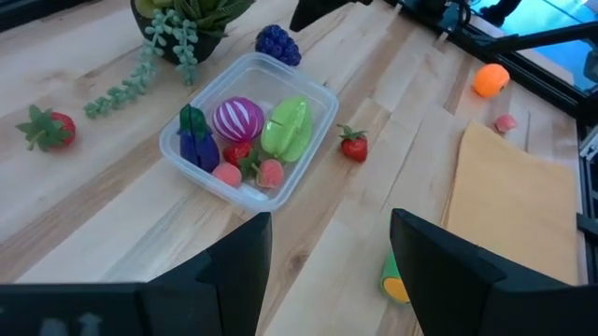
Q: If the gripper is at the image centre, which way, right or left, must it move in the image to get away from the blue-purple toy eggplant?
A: right
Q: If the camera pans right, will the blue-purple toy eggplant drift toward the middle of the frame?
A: no
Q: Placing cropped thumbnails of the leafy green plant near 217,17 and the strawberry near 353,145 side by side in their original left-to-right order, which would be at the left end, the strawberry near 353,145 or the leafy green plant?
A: the leafy green plant
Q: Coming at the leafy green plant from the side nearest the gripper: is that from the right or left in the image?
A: right
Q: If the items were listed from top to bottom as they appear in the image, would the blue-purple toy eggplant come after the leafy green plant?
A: yes
